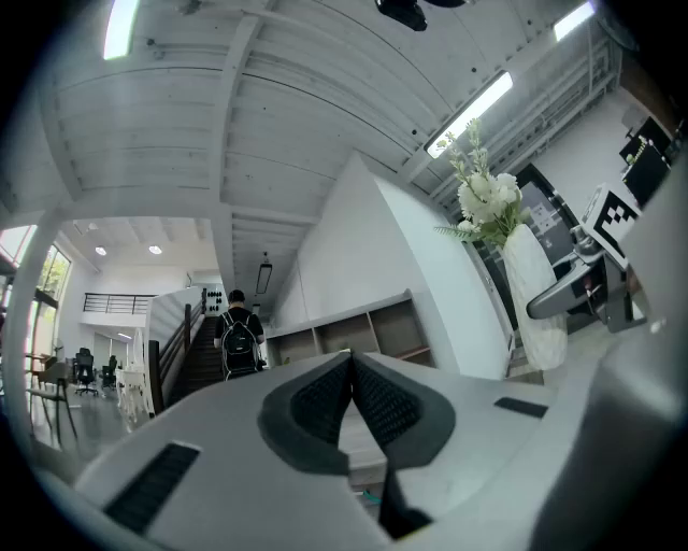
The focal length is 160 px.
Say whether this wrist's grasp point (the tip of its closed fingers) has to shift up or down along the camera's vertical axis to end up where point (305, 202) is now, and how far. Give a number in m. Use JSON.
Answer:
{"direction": "up", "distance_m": 1.062}

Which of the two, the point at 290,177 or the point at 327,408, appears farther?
the point at 290,177

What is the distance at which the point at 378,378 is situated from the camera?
7.8 centimetres

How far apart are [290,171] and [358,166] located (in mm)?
799

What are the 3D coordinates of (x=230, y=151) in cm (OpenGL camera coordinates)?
(-113.6, 120.4, -117.0)

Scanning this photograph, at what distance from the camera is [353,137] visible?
57.34 inches

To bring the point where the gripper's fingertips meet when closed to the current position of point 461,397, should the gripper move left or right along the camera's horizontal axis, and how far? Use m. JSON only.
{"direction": "right", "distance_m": 0.039}

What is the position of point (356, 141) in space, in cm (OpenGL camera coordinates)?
(11.0, 141.5, -145.9)

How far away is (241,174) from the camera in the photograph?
4.776 feet

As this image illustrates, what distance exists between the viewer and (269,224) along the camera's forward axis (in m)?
2.281

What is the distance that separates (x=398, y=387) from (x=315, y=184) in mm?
2266

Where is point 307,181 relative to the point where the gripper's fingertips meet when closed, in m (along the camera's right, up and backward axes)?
(-0.488, 1.216, -1.752)

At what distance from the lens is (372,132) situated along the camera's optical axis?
136.8 cm

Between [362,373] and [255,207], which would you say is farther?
[255,207]

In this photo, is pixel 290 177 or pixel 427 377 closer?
pixel 427 377

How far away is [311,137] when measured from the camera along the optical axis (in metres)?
1.355

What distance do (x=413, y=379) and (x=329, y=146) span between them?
6.740 feet

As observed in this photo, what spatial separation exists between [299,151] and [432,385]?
202.9cm

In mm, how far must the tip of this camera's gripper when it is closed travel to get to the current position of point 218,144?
1898

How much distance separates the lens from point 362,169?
1429mm

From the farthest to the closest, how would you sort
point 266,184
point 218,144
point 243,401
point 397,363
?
1. point 266,184
2. point 218,144
3. point 397,363
4. point 243,401

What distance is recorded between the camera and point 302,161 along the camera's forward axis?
160.2 centimetres

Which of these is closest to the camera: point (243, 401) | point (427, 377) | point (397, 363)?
point (243, 401)

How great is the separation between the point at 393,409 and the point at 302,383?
46mm

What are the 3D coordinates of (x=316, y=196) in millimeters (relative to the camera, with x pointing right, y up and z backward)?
(-411, 1075, -2120)

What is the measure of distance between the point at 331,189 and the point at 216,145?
1.352 meters

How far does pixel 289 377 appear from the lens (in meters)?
0.073
